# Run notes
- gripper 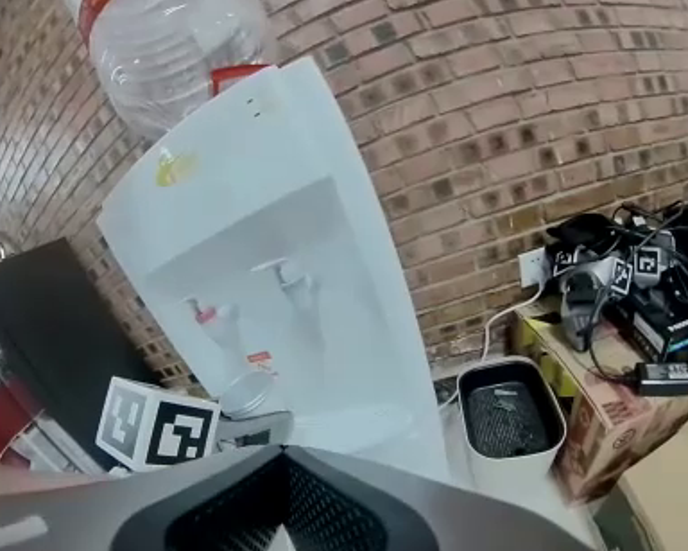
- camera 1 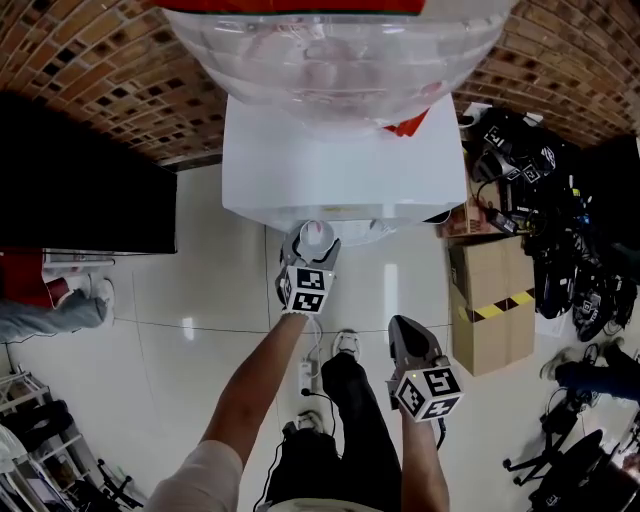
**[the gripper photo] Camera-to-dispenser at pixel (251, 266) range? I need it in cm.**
Maybe 24.7 cm.

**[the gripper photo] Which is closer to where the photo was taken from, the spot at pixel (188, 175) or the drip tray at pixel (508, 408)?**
Closer: the spot at pixel (188, 175)

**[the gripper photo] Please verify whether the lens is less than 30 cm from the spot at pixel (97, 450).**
no

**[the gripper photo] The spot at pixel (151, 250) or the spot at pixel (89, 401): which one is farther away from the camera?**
Farther: the spot at pixel (89, 401)

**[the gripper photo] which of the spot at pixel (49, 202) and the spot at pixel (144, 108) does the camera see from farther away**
The spot at pixel (49, 202) is further.

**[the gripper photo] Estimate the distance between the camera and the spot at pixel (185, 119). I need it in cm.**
Estimated at 20.2 cm.

